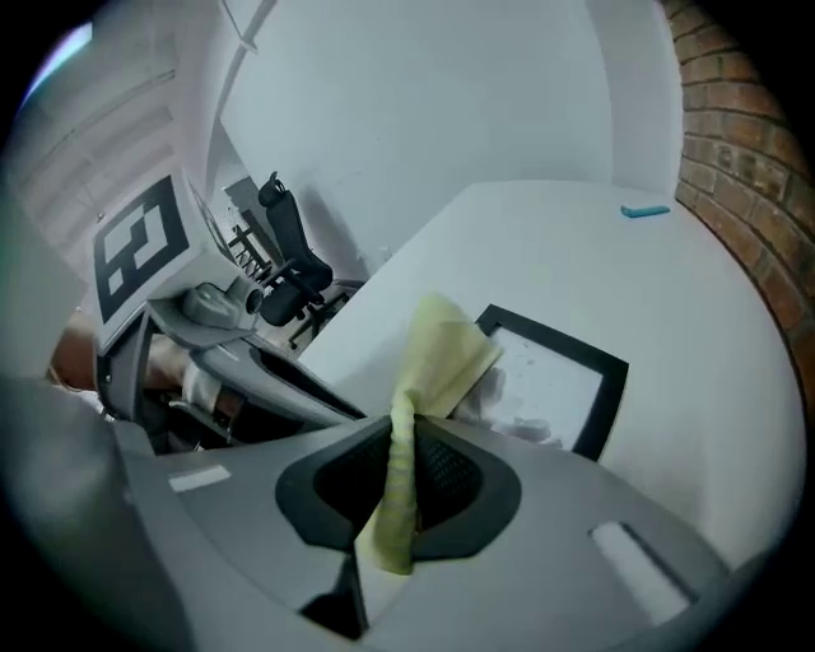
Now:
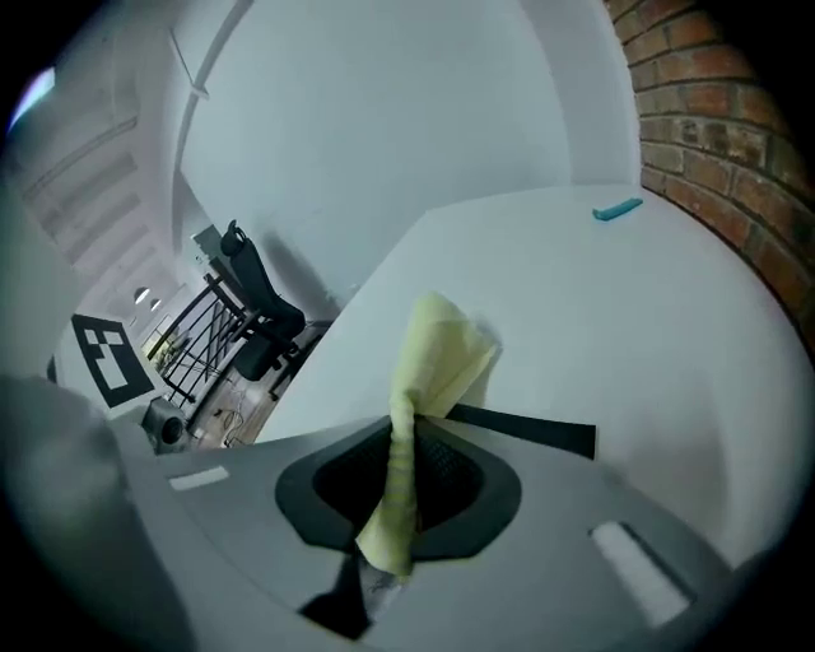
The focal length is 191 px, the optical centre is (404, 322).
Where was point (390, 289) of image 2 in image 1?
[441, 239]
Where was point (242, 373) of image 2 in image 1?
[266, 319]
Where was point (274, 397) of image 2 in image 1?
[293, 346]
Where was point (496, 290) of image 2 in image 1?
[531, 248]
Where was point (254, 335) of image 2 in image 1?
[282, 284]
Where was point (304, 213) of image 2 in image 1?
[348, 171]
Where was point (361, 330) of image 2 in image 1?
[416, 265]
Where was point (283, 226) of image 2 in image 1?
[323, 182]
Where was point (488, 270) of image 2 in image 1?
[526, 234]
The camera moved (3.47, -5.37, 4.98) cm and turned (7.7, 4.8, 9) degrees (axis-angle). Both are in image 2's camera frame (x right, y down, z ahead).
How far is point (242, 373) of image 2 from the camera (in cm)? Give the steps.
Match in image 1: (266, 319)
Lens distortion: too large to triangulate
Depth ≈ 101.7 cm
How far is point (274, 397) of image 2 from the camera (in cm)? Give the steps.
Match in image 1: (293, 346)
Lens distortion: too large to triangulate
Depth ≈ 131.7 cm
